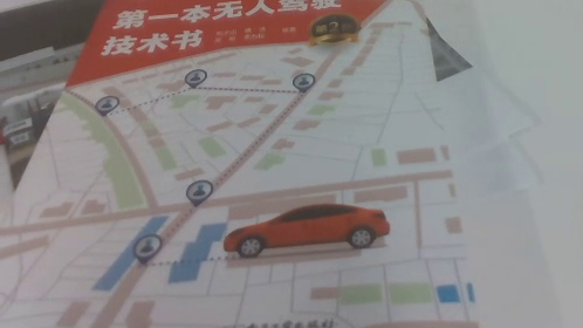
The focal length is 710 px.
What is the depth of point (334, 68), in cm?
33.9
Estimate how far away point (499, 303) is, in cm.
25.3
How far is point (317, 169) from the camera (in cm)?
29.0
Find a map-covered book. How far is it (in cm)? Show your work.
Location: (238, 185)
Edge pixels: (34, 153), (450, 153)
Size in the image = 450 − 34 = 416 px
Real size ≈ 18.0 cm
Depth = focal length × real size ÷ size in the image = 710 × 18.0 ÷ 416 = 30.7 cm
